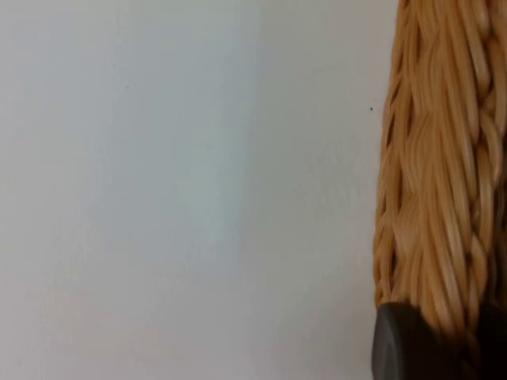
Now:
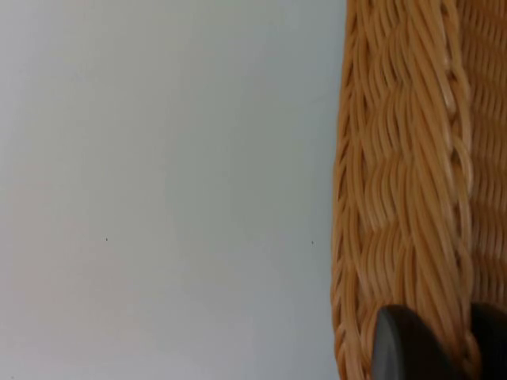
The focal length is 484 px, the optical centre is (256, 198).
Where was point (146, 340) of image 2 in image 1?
[77, 345]
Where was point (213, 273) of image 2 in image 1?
[183, 206]
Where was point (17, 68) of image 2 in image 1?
out of view
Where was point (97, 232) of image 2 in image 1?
out of view
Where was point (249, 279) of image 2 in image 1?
[255, 202]
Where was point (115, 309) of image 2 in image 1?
[6, 306]
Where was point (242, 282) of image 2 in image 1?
[241, 210]
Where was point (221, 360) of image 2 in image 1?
[225, 346]
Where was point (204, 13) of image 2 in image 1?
out of view
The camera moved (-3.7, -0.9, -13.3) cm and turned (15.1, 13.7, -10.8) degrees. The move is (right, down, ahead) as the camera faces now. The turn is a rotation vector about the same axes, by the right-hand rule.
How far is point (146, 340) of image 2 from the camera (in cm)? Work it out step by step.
Same point in image 1: (77, 345)
Lens distortion: small
Corrected for the turn = (77, 345) rotated by (-15.1, -13.7, 10.8) degrees = (-153, 474)
Parallax in x = -153 - 146 = -299 px
Pixels from centre = -153 - 256 = -409 px
Depth = (focal length · move right - pixels from centre · move ahead) / parallax = (484 · (-3.7) - (-409) · (-13.3)) / (-299) = (-1790.8 - 5439.7) / (-299) = -7230.5 / (-299) = 24.2 cm
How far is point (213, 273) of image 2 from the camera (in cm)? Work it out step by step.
Same point in image 1: (183, 206)
Lens distortion: small
Corrected for the turn = (183, 206) rotated by (-15.1, -13.7, 10.8) degrees = (39, 315)
Parallax in x = 39 - 213 = -174 px
Pixels from centre = 39 - 256 = -217 px
Depth = (focal length · move right - pixels from centre · move ahead) / parallax = (484 · (-3.7) - (-217) · (-13.3)) / (-174) = (-1790.8 - 2886.1) / (-174) = -4676.9 / (-174) = 26.9 cm
